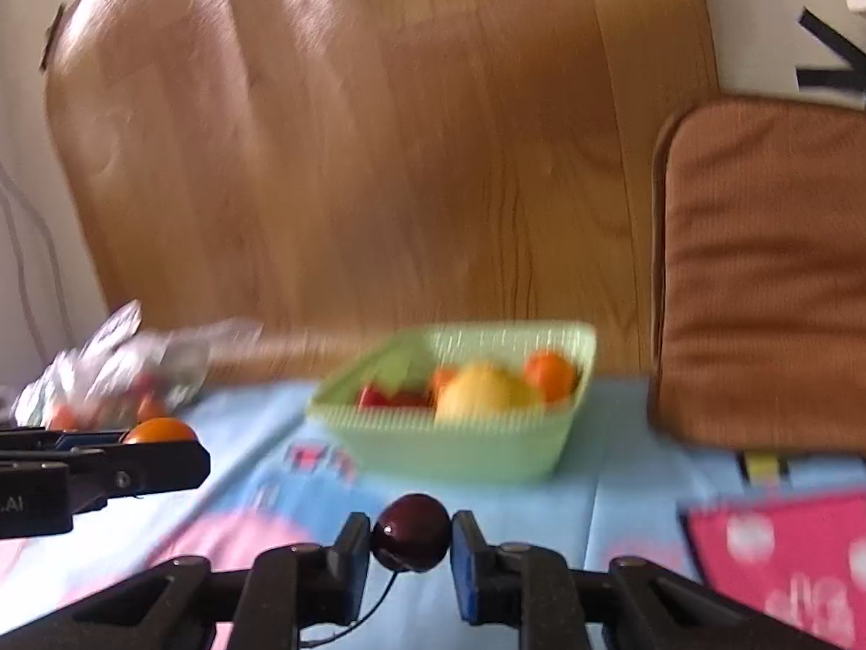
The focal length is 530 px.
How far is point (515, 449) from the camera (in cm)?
27.7
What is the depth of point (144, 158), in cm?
52.2
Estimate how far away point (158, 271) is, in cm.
60.2
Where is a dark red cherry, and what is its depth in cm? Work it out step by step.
Location: (410, 532)
Opposite edges: (406, 570), (419, 493)
Size in pixels = sqrt((419 - 406)^2 + (570 - 493)^2) = 78 px
Physical size ≈ 2.1 cm
Distance from the camera = focal length * physical size / size in pixels = 530 * 2.1 / 78 = 14.3 cm
